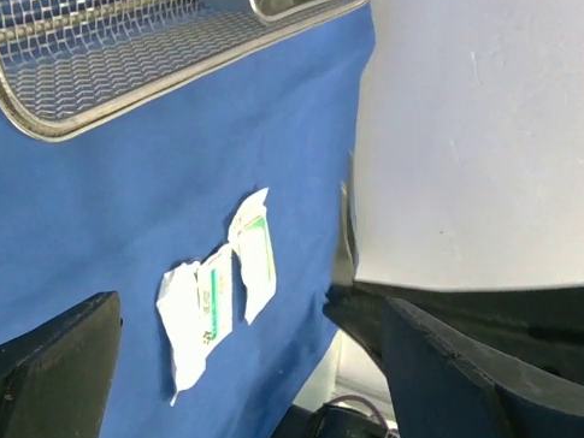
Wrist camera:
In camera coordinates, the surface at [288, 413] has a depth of 575 millimetres.
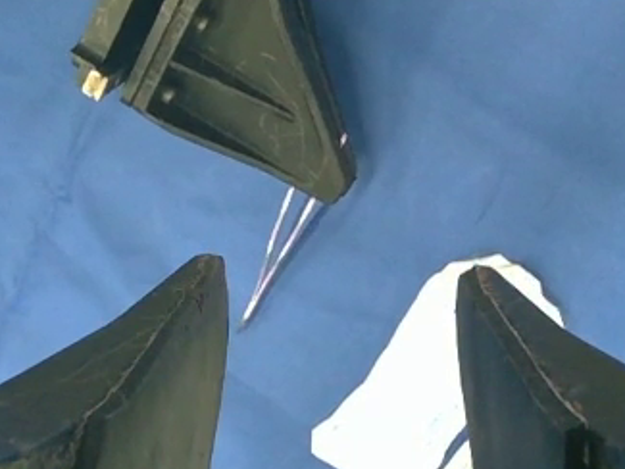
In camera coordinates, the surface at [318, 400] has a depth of 348 millimetres.
